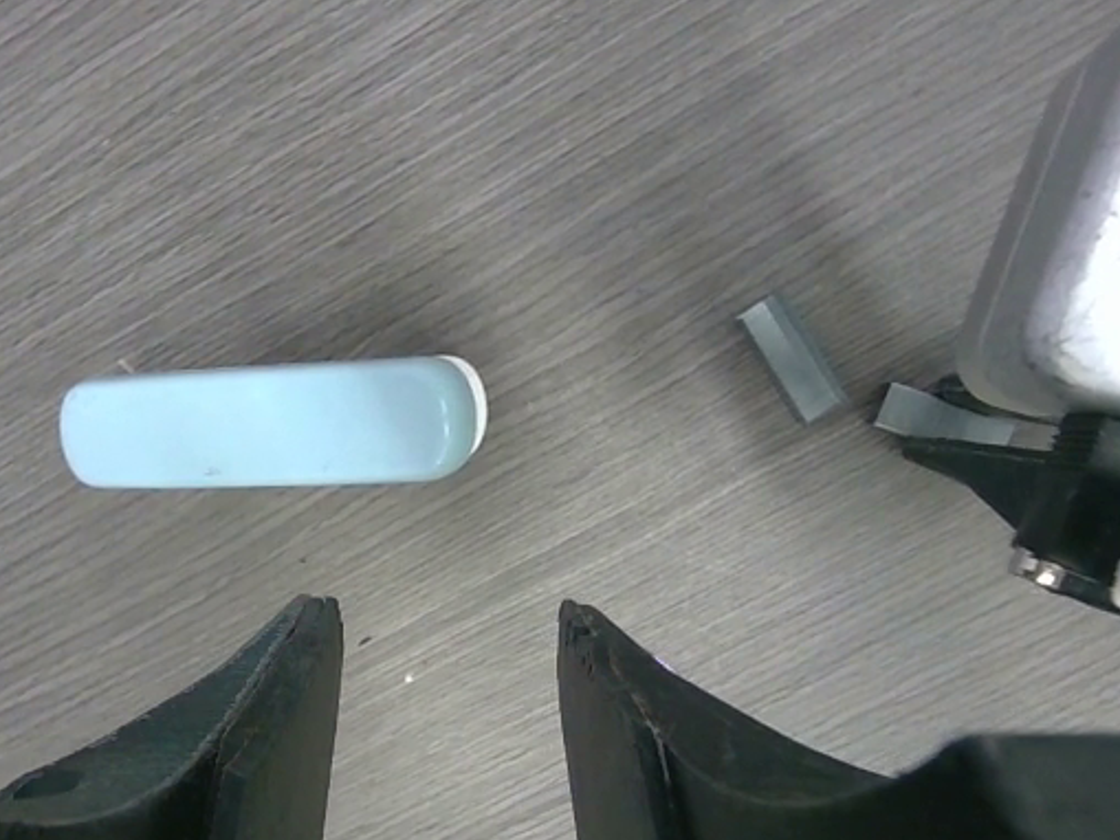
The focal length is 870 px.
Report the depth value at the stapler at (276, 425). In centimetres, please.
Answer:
19.7
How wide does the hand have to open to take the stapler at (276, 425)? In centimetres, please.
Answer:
2.7
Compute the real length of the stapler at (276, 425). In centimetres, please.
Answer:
10.6
